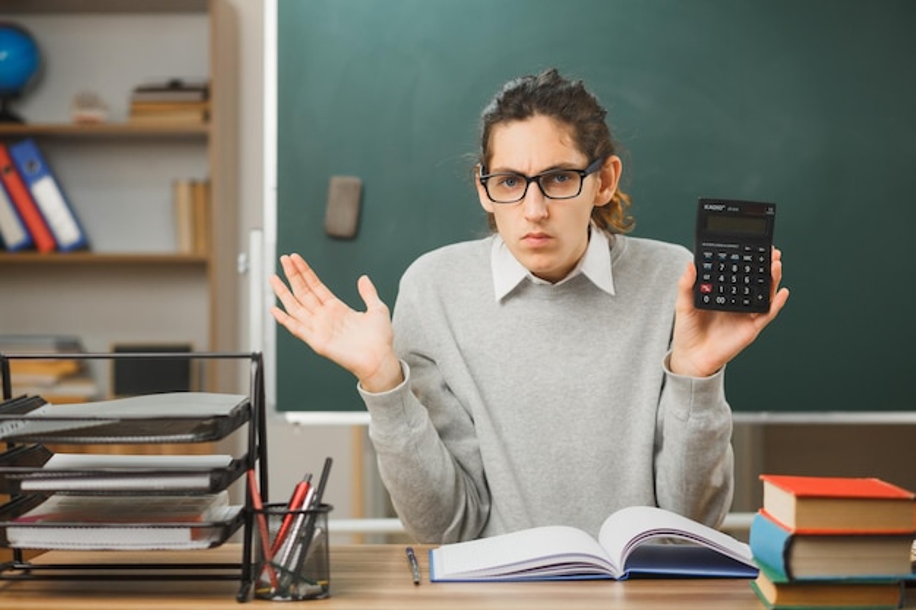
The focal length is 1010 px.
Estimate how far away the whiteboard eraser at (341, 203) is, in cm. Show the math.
Edge pixels: (347, 175), (340, 240)
Physical size: about 16.5 cm
Size in pixels = sqrt((347 - 340)^2 + (240 - 175)^2) = 65 px
Depth = focal length * physical size / size in pixels = 1010 * 16.5 / 65 = 256.4 cm
